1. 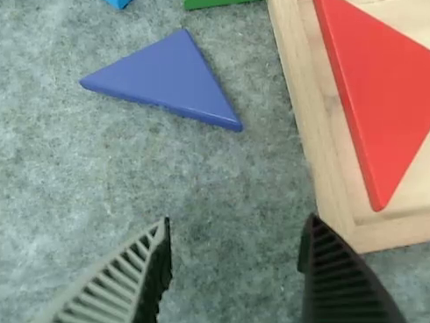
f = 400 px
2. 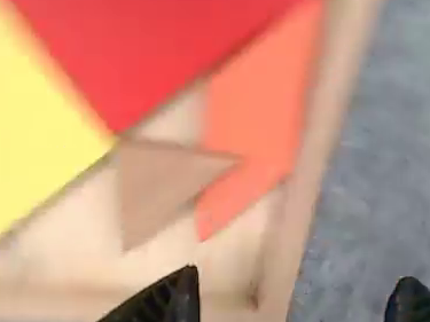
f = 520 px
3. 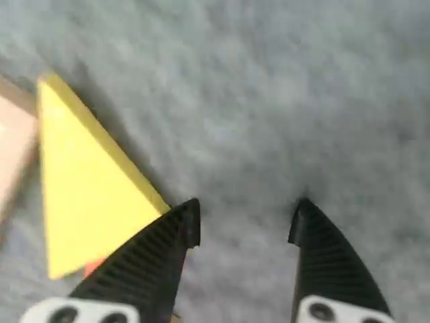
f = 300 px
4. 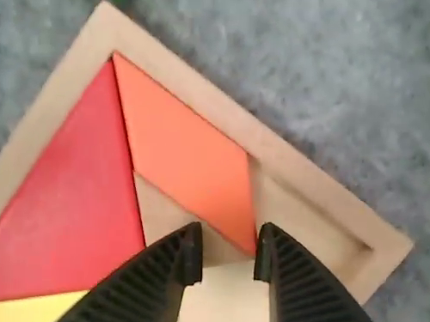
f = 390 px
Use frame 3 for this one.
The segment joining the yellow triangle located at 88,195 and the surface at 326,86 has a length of 9.4 cm.
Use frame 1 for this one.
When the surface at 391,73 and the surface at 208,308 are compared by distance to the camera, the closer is the surface at 208,308.
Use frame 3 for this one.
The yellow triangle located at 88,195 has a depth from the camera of 11.9 cm.
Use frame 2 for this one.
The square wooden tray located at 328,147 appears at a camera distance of 16.8 cm.
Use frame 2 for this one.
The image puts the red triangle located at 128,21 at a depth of 14.2 cm.
